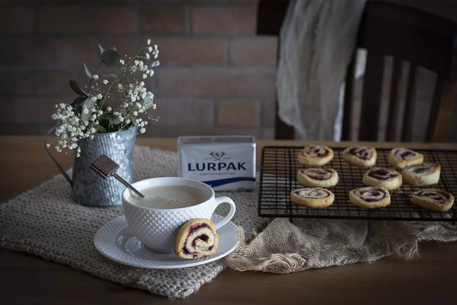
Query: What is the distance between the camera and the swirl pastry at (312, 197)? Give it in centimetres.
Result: 95.3 cm
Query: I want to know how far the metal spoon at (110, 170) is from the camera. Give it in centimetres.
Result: 88.2 cm
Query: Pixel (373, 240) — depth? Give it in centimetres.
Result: 89.5 cm
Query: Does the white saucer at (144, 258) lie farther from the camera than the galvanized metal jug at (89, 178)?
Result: no
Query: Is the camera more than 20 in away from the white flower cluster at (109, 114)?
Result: yes
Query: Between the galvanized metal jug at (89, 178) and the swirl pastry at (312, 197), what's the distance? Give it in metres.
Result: 0.279 m
